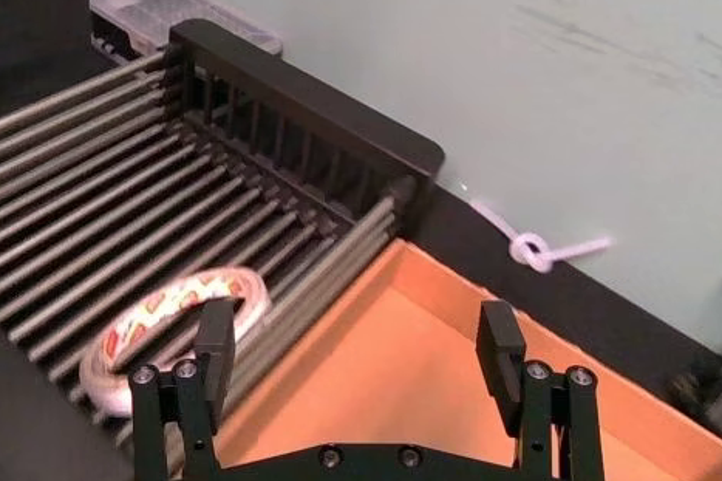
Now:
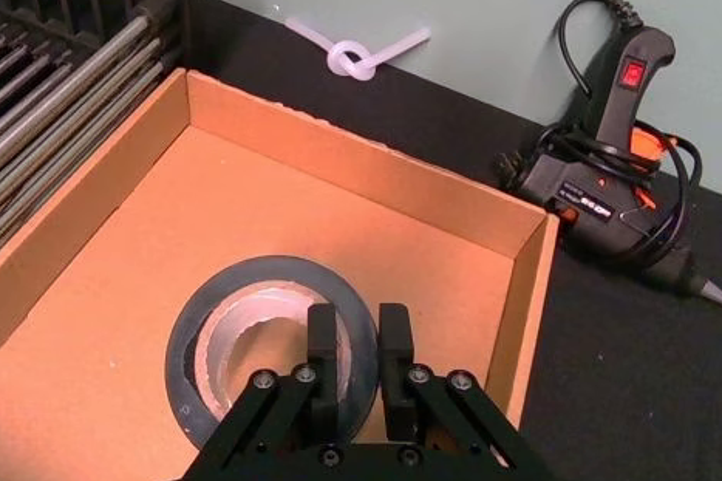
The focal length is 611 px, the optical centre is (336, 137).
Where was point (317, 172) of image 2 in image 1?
hidden
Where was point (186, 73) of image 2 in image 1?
[405, 245]
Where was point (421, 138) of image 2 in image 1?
[594, 339]
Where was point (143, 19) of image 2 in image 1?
[390, 199]
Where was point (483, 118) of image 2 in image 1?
[652, 330]
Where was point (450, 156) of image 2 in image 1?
[622, 364]
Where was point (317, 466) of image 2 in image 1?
on the gripper
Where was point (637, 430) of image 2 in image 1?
out of view
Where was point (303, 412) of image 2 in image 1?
out of view
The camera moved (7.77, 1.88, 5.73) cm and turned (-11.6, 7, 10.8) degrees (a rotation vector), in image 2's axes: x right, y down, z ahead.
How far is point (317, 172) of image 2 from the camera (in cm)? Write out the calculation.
In image 1: hidden, so can't triangulate
Depth by eye: about 32.4 cm
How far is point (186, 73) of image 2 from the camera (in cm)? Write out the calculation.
In image 1: (405, 245)
Lens distortion: small
Corrected for the turn = (405, 245) rotated by (11.6, -7, -10.8) degrees = (337, 113)
Shift in x = 337 - 186 = 151 px
Pixels from centre = 337 - 336 = 1 px
Depth = (focal length * move right - pixels from centre * move ahead) / shift = (611 * 7.77 - 1 * 5.73) / 151 = (4747.47 - 5.73) / 151 = 4741.74 / 151 = 31.4 cm
